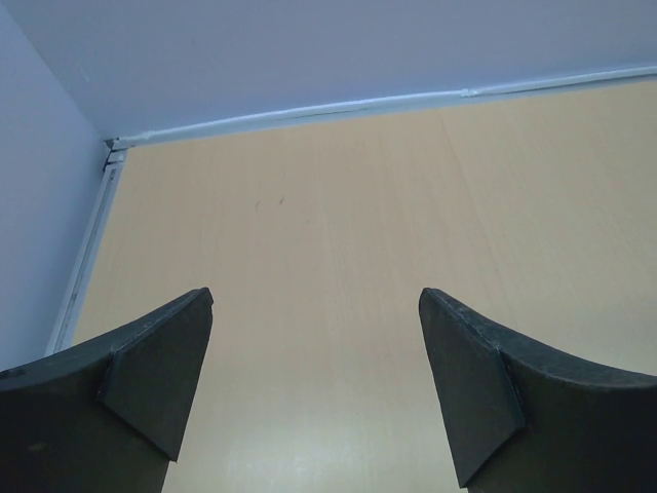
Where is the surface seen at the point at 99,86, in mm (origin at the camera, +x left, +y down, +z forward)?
(356, -253, 608)

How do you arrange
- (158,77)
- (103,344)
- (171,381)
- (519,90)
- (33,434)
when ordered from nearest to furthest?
1. (33,434)
2. (103,344)
3. (171,381)
4. (158,77)
5. (519,90)

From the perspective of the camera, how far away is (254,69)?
0.606 m

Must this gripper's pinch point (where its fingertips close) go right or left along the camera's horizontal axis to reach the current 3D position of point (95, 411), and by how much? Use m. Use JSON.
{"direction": "left", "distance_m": 0.040}

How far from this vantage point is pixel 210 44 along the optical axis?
1.866 ft

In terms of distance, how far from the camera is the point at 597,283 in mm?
443

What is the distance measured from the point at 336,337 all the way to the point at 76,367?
14.60 inches

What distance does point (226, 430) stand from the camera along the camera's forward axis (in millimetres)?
394

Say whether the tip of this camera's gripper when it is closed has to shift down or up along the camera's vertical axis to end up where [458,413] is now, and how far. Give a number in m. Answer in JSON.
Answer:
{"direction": "down", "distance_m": 0.029}

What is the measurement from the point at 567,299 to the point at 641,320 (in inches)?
2.82

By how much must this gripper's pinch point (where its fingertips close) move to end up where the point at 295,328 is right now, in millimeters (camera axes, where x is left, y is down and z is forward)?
(35, 68, 298)

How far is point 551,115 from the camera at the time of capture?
60.0 centimetres

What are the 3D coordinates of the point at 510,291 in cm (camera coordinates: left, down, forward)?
(-20.1, 4.4, 44.8)

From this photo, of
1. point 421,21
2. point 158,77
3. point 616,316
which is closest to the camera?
point 616,316

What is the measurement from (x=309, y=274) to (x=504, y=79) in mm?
468

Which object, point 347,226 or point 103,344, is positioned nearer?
point 103,344

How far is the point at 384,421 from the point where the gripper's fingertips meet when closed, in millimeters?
283

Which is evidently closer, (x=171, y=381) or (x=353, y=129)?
(x=171, y=381)

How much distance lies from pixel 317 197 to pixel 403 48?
266mm

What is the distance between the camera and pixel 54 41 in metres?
0.548

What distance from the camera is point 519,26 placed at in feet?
1.905

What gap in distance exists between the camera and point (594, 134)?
570 millimetres

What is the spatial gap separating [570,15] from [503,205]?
31.5 cm

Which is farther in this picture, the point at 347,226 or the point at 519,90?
the point at 519,90

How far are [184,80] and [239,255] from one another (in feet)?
1.003

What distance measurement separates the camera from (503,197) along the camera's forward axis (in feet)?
1.711

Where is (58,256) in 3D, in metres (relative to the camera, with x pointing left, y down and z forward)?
(0.374, 0.005, 0.543)
